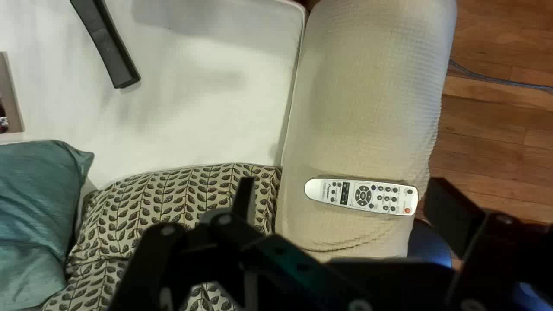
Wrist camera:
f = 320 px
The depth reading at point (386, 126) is 0.477 m.
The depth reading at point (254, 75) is 0.668 m.
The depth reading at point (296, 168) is 0.571 m.
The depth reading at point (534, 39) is 1.030 m.
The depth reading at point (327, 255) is 0.502 m.
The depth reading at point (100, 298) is 0.519 m.
